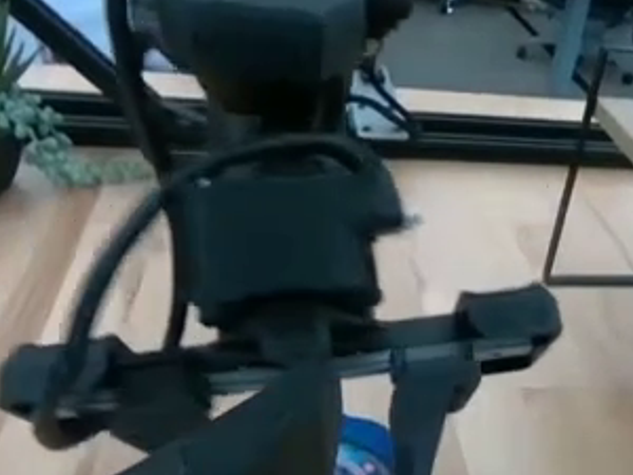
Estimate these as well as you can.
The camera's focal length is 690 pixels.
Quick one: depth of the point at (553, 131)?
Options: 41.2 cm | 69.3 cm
69.3 cm
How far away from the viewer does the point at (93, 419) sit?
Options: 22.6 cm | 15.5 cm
22.6 cm
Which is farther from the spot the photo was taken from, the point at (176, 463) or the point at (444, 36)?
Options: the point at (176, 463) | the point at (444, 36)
the point at (444, 36)
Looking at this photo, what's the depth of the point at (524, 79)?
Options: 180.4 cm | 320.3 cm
320.3 cm
